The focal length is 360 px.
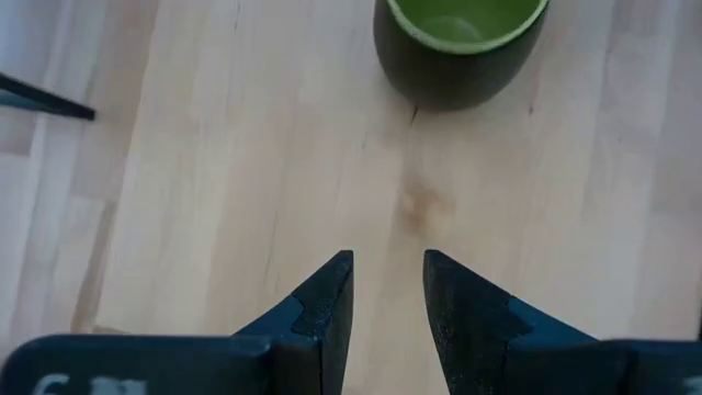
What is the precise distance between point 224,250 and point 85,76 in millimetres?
201

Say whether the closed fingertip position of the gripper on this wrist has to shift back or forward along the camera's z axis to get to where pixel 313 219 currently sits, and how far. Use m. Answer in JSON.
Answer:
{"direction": "forward", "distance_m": 0.175}

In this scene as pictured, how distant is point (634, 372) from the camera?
3.6 cm

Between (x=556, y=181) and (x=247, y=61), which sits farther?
(x=247, y=61)

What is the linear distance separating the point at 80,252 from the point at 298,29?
265 mm

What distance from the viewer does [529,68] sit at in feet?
0.905

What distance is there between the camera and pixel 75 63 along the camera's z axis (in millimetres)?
311

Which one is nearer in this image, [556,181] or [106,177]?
[556,181]

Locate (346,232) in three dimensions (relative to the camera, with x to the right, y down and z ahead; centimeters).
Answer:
(-0.6, 2.4, 28.2)

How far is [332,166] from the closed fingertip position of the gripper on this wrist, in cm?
18.5

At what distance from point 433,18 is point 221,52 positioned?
0.179 meters

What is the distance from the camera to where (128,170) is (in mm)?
301

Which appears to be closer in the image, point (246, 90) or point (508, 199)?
point (508, 199)

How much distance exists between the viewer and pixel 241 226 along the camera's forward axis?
0.290 metres

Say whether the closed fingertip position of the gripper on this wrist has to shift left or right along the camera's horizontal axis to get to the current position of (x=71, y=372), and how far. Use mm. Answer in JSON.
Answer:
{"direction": "left", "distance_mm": 39}

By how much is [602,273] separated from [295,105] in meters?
0.271

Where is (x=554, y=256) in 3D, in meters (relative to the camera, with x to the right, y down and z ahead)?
(0.152, 0.041, 0.267)

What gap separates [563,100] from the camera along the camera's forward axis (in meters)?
0.272

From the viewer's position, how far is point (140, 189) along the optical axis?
0.299 m

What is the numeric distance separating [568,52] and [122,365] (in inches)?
13.10

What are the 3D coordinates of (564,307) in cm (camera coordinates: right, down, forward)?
(15.8, 8.0, 26.4)

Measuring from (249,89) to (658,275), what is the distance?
0.348 m

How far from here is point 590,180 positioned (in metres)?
0.267

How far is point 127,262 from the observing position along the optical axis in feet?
0.971

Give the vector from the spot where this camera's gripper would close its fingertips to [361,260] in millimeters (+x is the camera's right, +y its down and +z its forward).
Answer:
(-4, 27, 170)

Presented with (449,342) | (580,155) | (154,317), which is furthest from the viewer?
(154,317)

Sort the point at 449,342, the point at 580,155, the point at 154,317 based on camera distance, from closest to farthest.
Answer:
the point at 449,342, the point at 580,155, the point at 154,317
